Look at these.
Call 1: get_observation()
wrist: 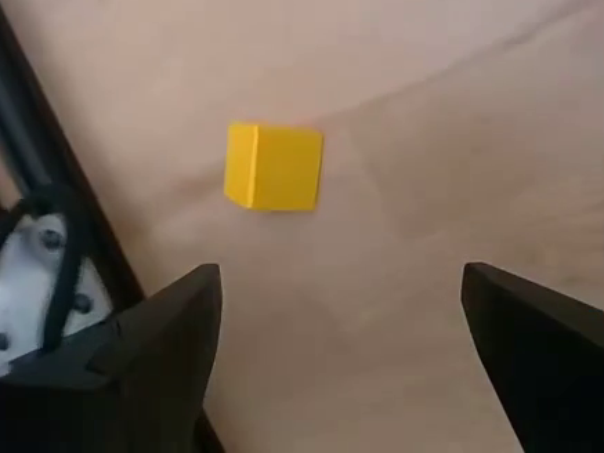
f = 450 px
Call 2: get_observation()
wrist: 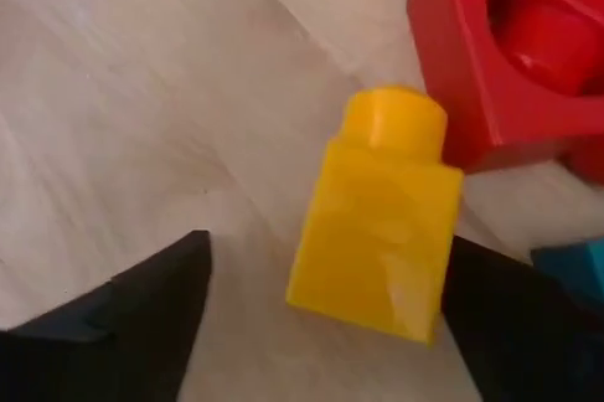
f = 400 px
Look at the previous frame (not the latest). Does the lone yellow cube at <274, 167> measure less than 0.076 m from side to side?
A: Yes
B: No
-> A: Yes
